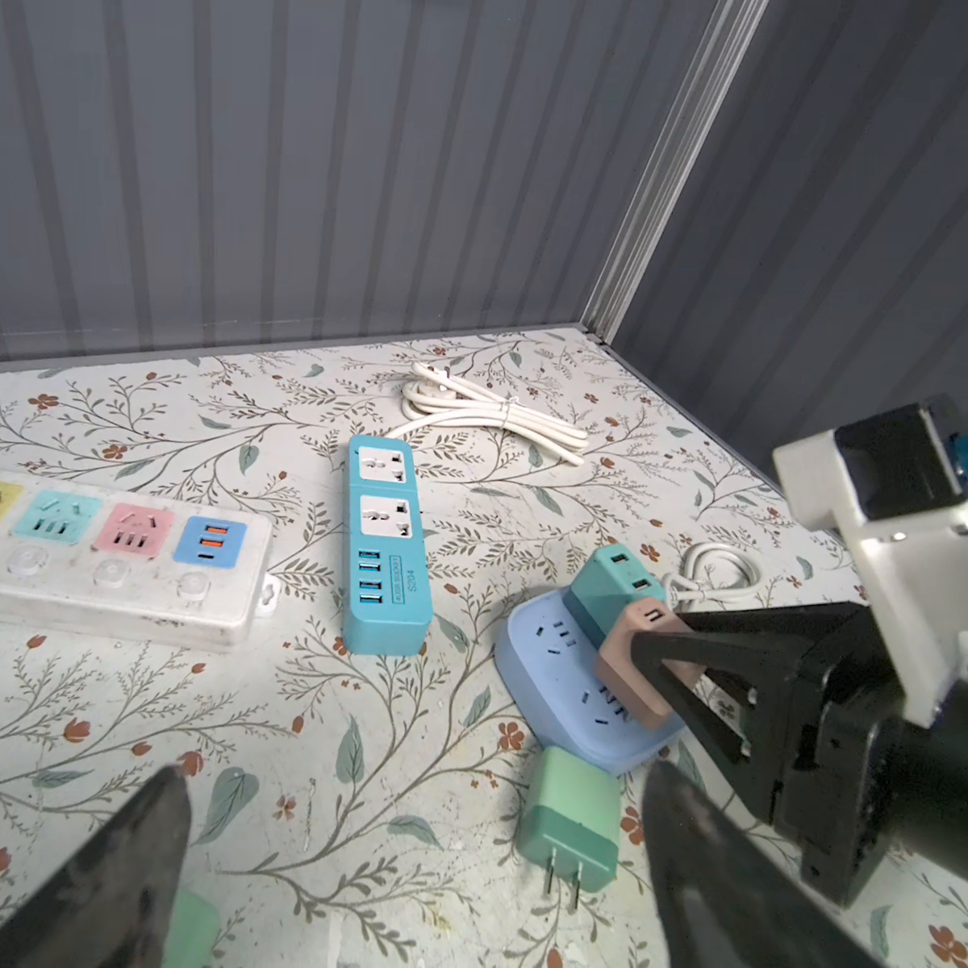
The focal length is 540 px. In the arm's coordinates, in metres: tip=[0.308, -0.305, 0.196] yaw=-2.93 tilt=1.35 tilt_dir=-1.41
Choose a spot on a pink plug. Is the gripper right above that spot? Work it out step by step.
Pink plug: at (640, 662)
Going straight down, the gripper lands: below the image
Gap right in the image: about 0.135 m
Gap up in the image: about 0.107 m
Image right, in the arm's axes = (cos(yaw), sin(yaw)) = (cos(-2.93), sin(-2.93)) = (-0.978, -0.210)
Image up, in the arm's axes = (-sin(yaw), cos(yaw)) = (0.210, -0.978)
Move = gap right * image right + gap up * image up = 0.135 * (-0.978, -0.210) + 0.107 * (0.210, -0.978) = (-0.110, -0.133) m
Goal = tip + move = (0.308, -0.305) + (-0.110, -0.133) = (0.198, -0.438) m
Distance to move = sqrt((-0.110)^2 + (-0.133)^2) = 0.173 m
Lined up (within 0.02 m)? 0.173 >= 0.02, so no
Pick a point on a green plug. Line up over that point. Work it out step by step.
Green plug: at (569, 825)
Going straight down, the gripper lands: below the image
Gap right in the image: about 0.110 m
Gap up in the image: about 0.059 m
Image right, in the arm's axes = (cos(yaw), sin(yaw)) = (cos(-2.93), sin(-2.93)) = (-0.978, -0.210)
Image up, in the arm's axes = (-sin(yaw), cos(yaw)) = (0.210, -0.978)
Move = gap right * image right + gap up * image up = 0.110 * (-0.978, -0.210) + 0.059 * (0.210, -0.978) = (-0.095, -0.081) m
Goal = tip + move = (0.308, -0.305) + (-0.095, -0.081) = (0.213, -0.386) m
Distance to move = sqrt((-0.095)^2 + (-0.081)^2) = 0.125 m
Lined up before moving (within 0.02 m)? 0.125 >= 0.02, so no
